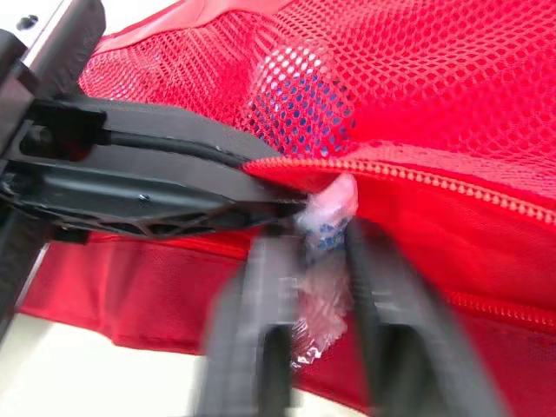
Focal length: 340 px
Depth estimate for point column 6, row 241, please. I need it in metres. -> 0.083 metres, roughly.
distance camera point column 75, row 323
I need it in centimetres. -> I'd say 15.8 centimetres.
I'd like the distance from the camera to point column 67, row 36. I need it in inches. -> 3.4 inches or so.
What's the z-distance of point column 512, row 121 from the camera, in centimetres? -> Its depth is about 10.3 centimetres.
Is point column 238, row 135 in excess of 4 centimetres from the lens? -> yep
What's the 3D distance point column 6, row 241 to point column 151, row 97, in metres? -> roughly 0.111 metres
